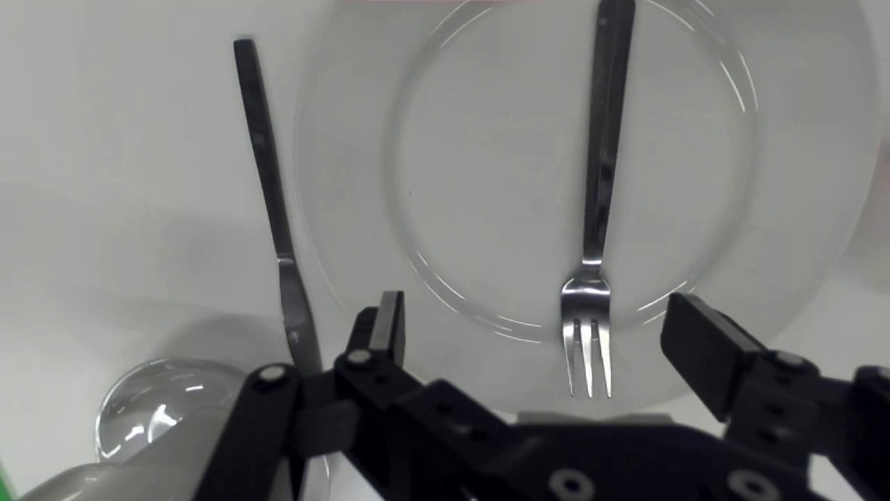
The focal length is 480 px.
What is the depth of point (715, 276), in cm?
23.9
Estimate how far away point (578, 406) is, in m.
0.259
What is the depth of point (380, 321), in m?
0.135
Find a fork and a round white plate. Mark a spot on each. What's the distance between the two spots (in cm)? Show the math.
Fork: pixel (585, 298), depth ≈ 25.1 cm
Round white plate: pixel (440, 145), depth ≈ 23.9 cm
Difference across the image ≈ 10.9 cm
Depth difference = 25.1 − 23.9 = 1.2 cm
Straight-line distance = √(difference across the image² + depth difference²) = √(10.9² + 1.2²) = 11.0 cm
